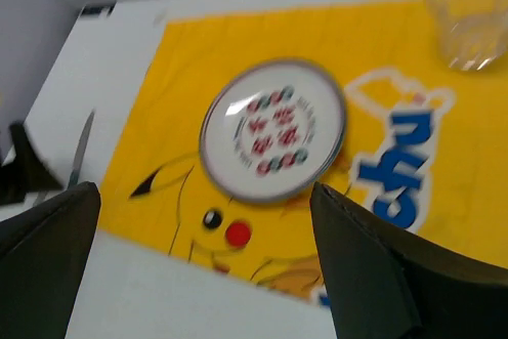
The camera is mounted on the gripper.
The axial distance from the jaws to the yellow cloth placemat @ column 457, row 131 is 0.196 m.
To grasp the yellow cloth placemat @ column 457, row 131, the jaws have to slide right.
